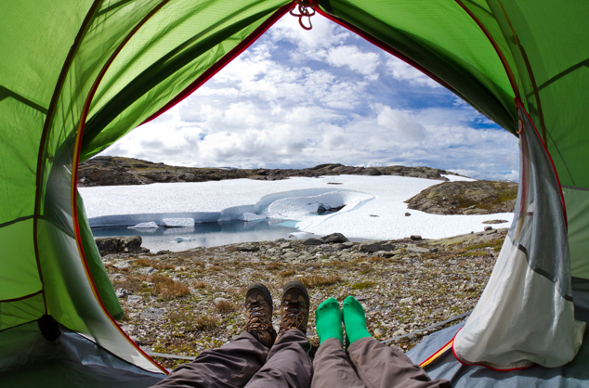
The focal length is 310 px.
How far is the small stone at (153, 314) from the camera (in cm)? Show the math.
Endpoints: (141, 313), (164, 315)
Physical size ~ 28.6 cm
Size in pixels = sqrt((164 - 141)**2 + (315 - 313)**2) = 23 px
Depth = focal length * physical size / size in pixels = 310 * 28.6 / 23 = 385.5 cm
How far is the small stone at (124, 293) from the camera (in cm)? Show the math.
Endpoints: (116, 294), (132, 291)
Physical size ~ 24.6 cm
Size in pixels = sqrt((132 - 116)**2 + (294 - 291)**2) = 16 px
Depth = focal length * physical size / size in pixels = 310 * 24.6 / 16 = 476.6 cm
